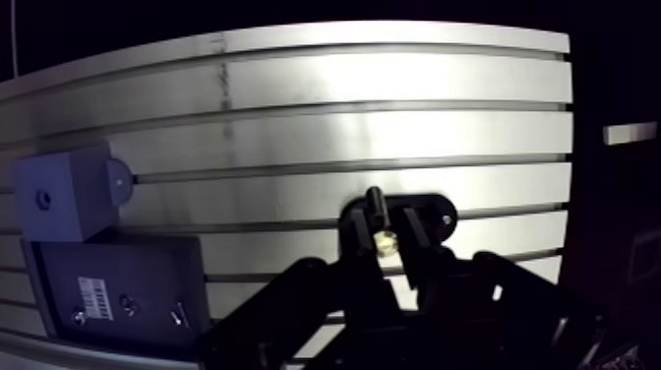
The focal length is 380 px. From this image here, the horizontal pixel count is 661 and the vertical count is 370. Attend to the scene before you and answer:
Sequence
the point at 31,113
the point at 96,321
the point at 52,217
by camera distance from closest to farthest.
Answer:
the point at 52,217
the point at 31,113
the point at 96,321

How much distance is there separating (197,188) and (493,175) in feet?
0.882

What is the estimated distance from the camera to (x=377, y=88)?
1.001ft

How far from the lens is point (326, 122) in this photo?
0.312 m

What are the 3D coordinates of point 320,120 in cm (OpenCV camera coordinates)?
(0.3, -5.7, 31.2)

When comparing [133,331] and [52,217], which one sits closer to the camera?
[52,217]

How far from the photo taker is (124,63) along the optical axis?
302mm

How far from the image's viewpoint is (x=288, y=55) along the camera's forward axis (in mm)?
306

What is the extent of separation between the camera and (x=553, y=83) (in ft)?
0.982

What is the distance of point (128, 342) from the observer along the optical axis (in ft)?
1.153

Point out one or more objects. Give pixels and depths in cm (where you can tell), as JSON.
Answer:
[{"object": "black fixture", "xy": [434, 218]}, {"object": "dark bolt", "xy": [376, 202], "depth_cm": 19.8}, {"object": "grey block", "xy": [60, 192], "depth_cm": 25.6}]

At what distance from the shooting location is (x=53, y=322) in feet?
1.093

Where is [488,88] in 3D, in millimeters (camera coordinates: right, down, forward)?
(153, -90, 303)

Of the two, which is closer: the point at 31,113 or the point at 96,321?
the point at 31,113

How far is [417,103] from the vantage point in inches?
12.32

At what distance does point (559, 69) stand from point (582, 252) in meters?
1.451

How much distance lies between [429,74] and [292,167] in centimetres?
14.3

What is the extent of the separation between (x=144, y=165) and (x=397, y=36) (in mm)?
252
